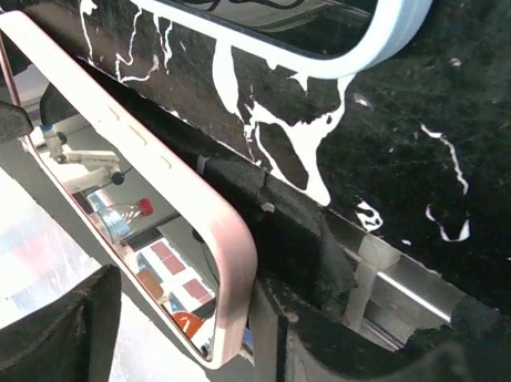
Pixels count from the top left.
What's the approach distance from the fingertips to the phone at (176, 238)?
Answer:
around 22 mm
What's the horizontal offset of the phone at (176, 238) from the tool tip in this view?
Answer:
3 mm to the left
